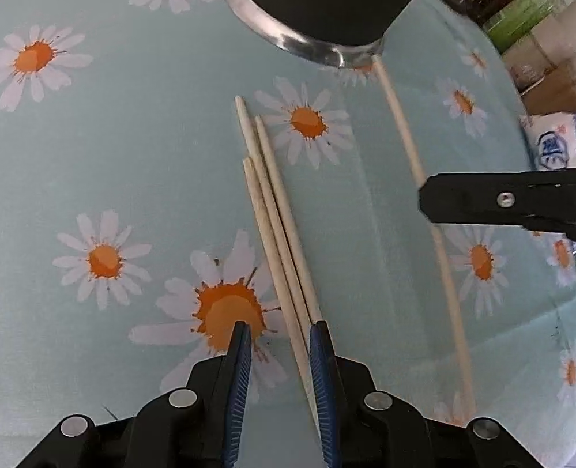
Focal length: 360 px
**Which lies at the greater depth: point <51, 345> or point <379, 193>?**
point <379, 193>

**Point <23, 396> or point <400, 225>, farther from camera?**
point <400, 225>

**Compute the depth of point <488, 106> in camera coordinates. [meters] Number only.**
0.267

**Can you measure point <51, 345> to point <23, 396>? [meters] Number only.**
0.024

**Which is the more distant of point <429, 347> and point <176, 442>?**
point <429, 347>

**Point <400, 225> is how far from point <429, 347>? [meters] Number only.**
0.065

